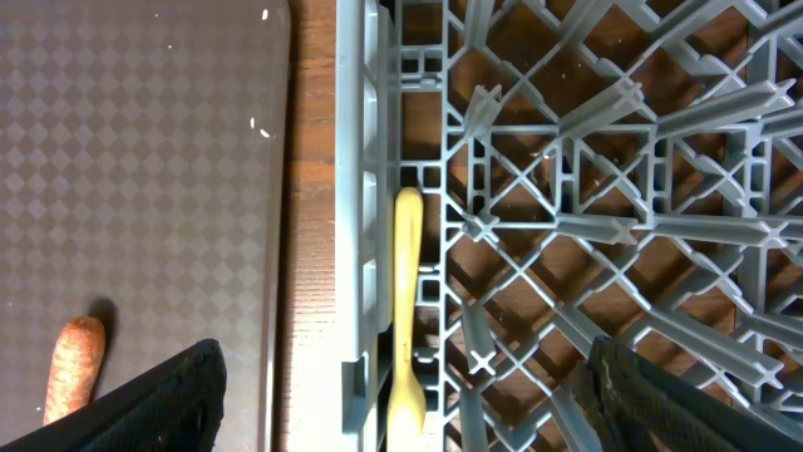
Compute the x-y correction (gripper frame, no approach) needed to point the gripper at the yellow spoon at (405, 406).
right 0.4 cm and down 11.3 cm

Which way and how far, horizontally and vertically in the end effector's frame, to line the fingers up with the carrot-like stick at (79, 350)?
left 20.5 cm and down 11.0 cm

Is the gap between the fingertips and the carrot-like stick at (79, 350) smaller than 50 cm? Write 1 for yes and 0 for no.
1

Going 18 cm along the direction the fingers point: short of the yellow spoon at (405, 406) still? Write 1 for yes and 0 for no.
0

